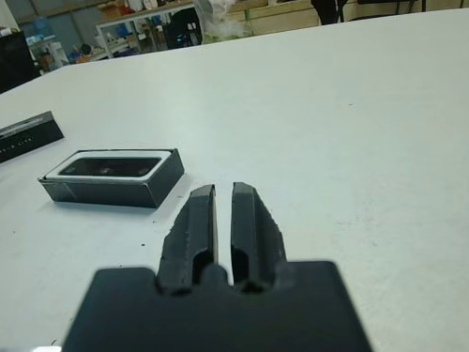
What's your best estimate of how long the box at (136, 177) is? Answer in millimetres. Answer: Roughly 113 mm.
